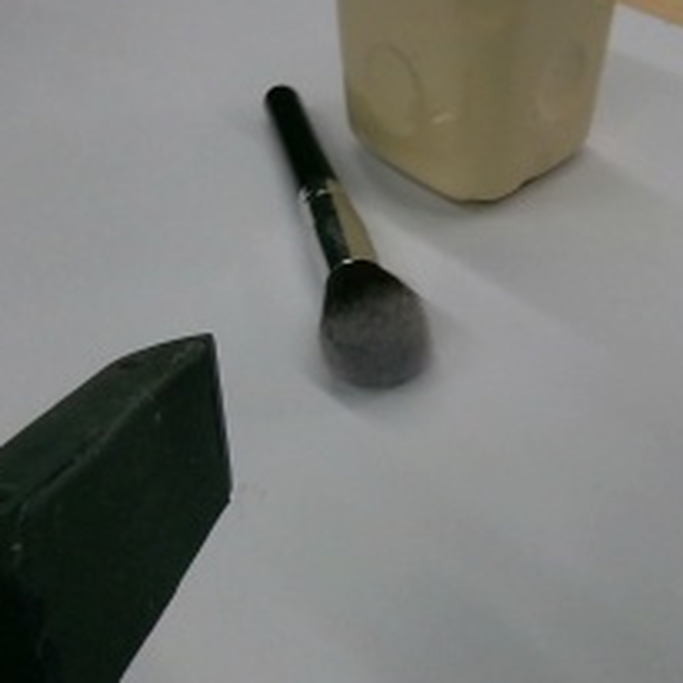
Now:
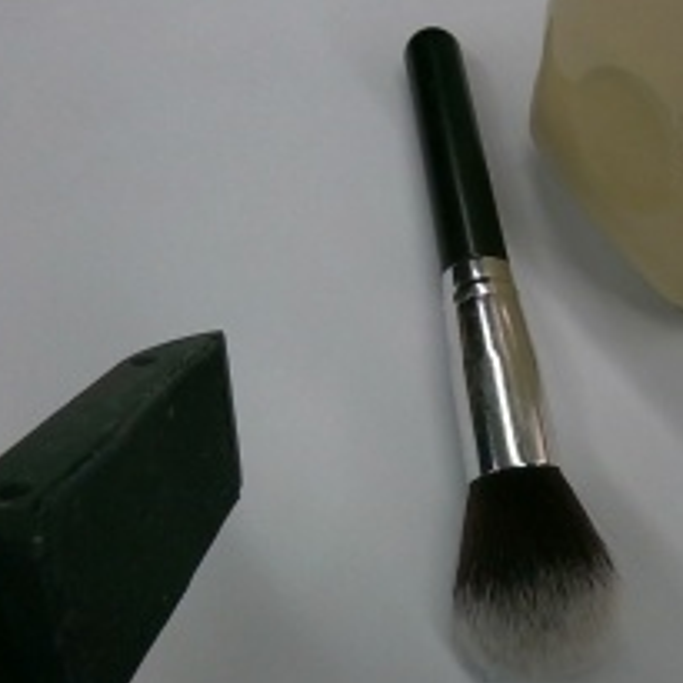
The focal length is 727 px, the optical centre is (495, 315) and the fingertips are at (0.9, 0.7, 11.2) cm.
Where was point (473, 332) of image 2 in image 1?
[319, 209]
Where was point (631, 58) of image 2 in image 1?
[381, 33]
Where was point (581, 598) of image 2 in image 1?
[393, 297]
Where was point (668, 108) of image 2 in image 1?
[407, 54]
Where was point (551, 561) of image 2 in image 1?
[372, 283]
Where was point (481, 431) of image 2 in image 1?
[328, 251]
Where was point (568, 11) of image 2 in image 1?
[346, 23]
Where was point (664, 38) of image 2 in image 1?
[392, 11]
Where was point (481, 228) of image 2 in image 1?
[320, 167]
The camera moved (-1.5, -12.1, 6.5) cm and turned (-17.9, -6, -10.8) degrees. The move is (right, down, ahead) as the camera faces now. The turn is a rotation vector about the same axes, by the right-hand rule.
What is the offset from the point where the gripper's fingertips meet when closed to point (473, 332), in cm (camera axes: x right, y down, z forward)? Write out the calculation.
Match in image 1: (319, 209)
Lens distortion: small
Without the rotation = (319, 209) rotated by (17.9, 6, 10.8) degrees = (431, -65)
Disparity in y = -65 - 332 = -397 px
Pixels from centre = -65 - 315 = -380 px
Depth = (focal length * move down - pixels from centre * move ahead) / disparity = (727 * (-12.1) - (-380) * 6.5) / (-397) = (-8796.7 - (-2470)) / (-397) = -6326.7 / (-397) = 15.9 cm
Right of the camera = (x - centre x) * depth / focal length = (473 - 495) * 15.9 / 727 = -0.5 cm
Down from the camera = (y - centre y) * depth / focal length = (332 - 315) * 15.9 / 727 = 0.4 cm
From the fingertips = (right, down, depth) - fingertips = (-0.5, 0.4, 15.9) - (0.9, 0.7, 11.2) = (-1.4, -0.3, 4.7) cm
Would the fingertips close on that exact spot? no
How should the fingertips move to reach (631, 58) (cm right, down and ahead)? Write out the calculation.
Match in image 1: (381, 33)
Lens distortion: small
Without the rotation = (381, 33) rotated by (17.9, 6, 10.8) degrees = (533, -284)
Disparity in y = -284 - 58 = -342 px
Pixels from centre = -284 - 315 = -599 px
Depth = (focal length * move down - pixels from centre * move ahead) / disparity = (727 * (-12.1) - (-599) * 6.5) / (-342) = (-8796.7 - (-3893.5)) / (-342) = -4903.2 / (-342) = 14.3 cm
Right of the camera = (x - centre x) * depth / focal length = (631 - 495) * 14.3 / 727 = 2.7 cm
Down from the camera = (y - centre y) * depth / focal length = (58 - 315) * 14.3 / 727 = -5.1 cm
From the fingertips = (right, down, depth) - fingertips = (2.7, -5.1, 14.3) - (0.9, 0.7, 11.2) = (1.8, -5.8, 3.1) cm
Would the fingertips close on that exact spot? no
